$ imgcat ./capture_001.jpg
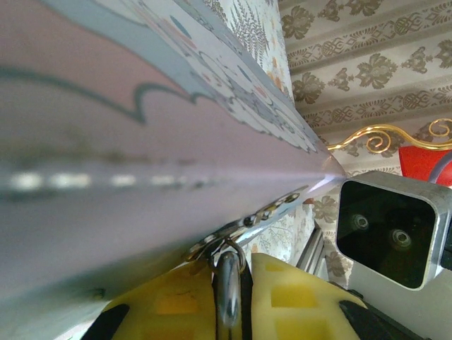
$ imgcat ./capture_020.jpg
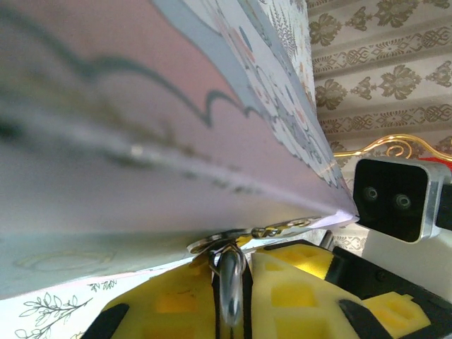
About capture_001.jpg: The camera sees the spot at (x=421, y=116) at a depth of 527 millimeters.
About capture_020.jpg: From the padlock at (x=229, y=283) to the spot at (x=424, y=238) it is 127 millimeters.
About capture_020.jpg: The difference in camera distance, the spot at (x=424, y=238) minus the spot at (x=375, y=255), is -27 millimeters.
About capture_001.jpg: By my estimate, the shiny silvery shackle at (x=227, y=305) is 59 millimeters from the camera.
